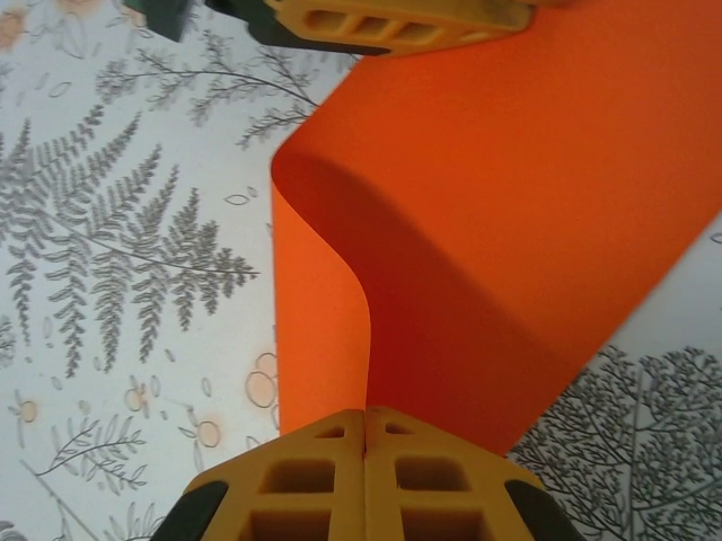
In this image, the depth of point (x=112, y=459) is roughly 15cm.
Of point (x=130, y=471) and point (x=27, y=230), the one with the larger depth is point (x=27, y=230).
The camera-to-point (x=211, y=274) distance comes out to 14cm.
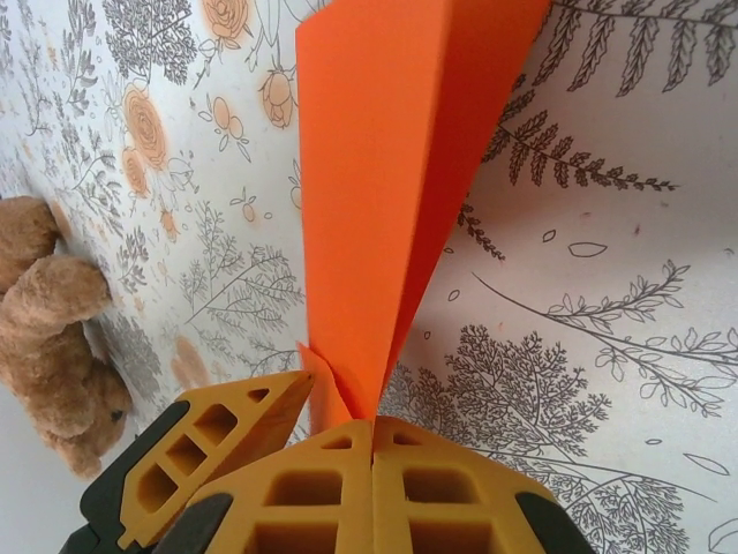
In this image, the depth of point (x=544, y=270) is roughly 12cm.
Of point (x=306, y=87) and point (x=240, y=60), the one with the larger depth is point (x=240, y=60).
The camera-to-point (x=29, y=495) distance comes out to 59cm.
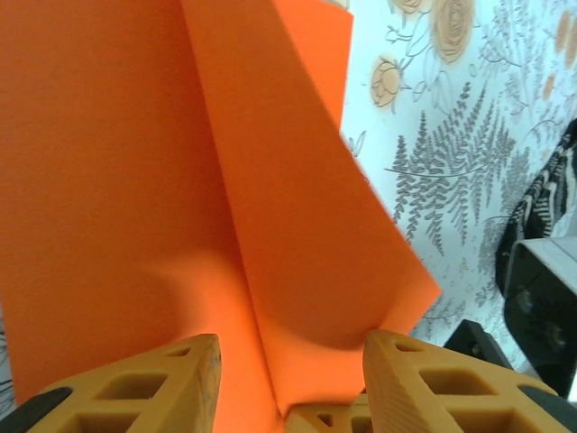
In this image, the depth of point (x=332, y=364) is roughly 11cm.
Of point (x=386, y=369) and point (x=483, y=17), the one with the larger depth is point (x=483, y=17).
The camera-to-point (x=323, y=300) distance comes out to 9cm.
